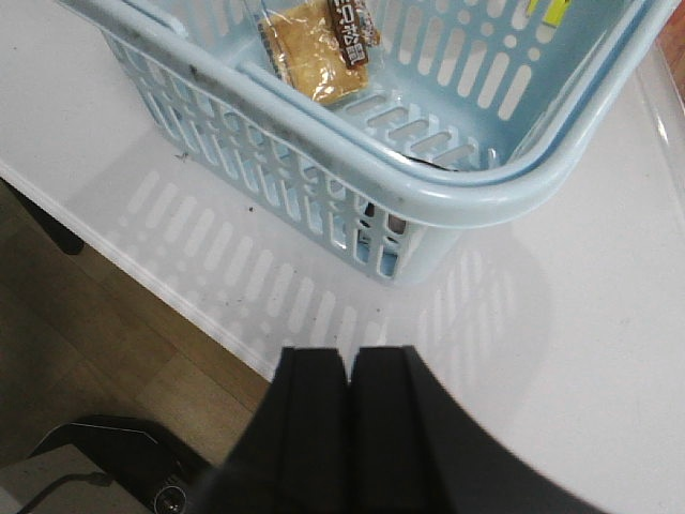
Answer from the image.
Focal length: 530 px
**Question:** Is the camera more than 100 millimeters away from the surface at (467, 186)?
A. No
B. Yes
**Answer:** B

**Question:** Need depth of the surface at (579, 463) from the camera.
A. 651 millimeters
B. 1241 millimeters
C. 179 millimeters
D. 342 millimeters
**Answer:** D

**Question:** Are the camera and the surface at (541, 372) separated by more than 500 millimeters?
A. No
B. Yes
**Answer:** A

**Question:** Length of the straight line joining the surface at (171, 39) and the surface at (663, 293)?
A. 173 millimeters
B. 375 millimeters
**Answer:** B

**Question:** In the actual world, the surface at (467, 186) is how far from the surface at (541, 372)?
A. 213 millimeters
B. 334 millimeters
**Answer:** A

